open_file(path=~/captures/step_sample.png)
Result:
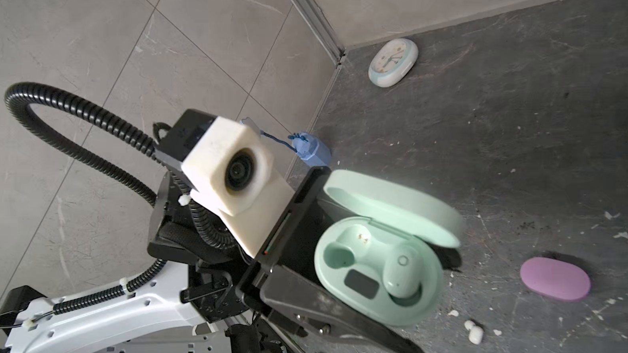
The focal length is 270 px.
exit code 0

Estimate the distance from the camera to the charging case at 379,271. approx. 11.9 cm
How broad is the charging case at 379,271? approx. 5.5 cm
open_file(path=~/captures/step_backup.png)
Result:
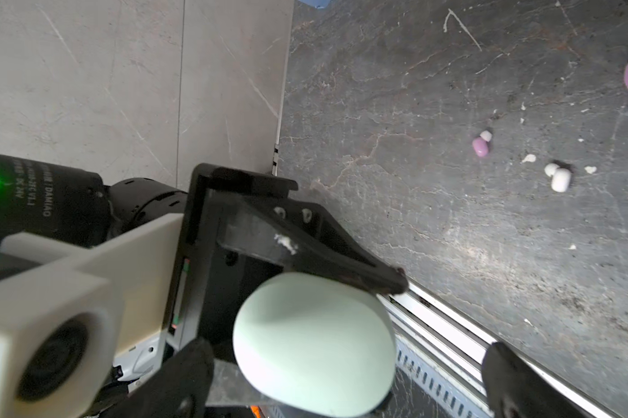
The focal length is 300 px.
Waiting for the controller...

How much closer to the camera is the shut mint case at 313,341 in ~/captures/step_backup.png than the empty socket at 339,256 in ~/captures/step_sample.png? 2.9 cm
